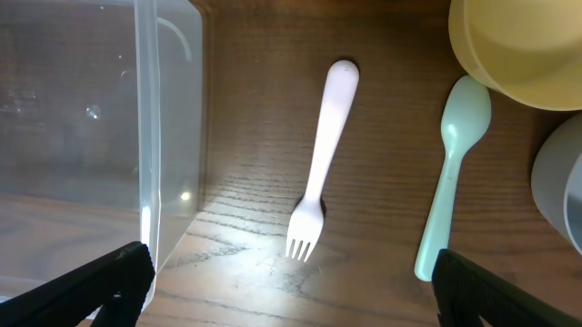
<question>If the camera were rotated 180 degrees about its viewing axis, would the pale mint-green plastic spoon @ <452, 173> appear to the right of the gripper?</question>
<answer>no</answer>
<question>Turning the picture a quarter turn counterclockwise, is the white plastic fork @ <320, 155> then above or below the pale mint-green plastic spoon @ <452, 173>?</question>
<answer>below</answer>
